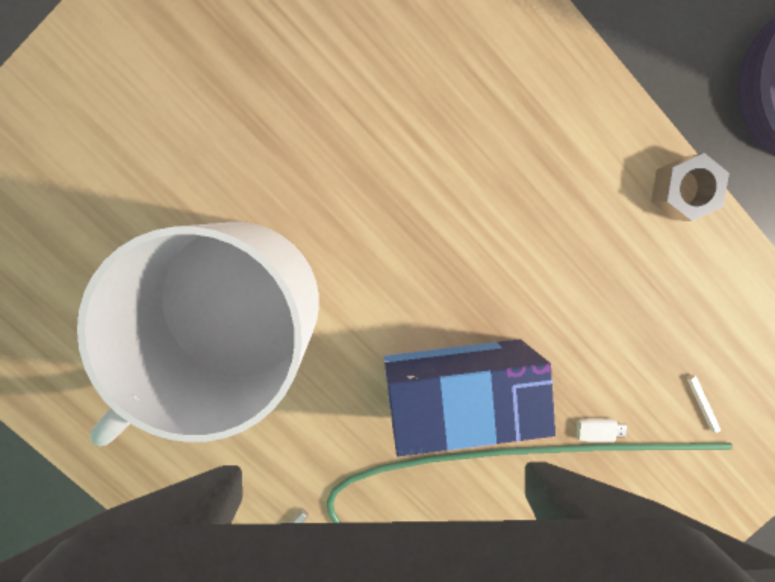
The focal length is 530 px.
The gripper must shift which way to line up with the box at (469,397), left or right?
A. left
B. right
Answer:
B
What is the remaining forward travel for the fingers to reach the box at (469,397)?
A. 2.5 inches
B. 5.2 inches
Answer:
B
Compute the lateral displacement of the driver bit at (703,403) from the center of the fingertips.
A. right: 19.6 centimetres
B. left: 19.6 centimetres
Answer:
A
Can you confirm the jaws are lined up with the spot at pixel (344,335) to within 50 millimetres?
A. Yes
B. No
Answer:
A
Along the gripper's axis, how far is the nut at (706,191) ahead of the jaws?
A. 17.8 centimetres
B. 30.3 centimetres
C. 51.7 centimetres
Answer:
A
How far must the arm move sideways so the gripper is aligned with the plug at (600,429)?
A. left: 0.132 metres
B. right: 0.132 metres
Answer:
B
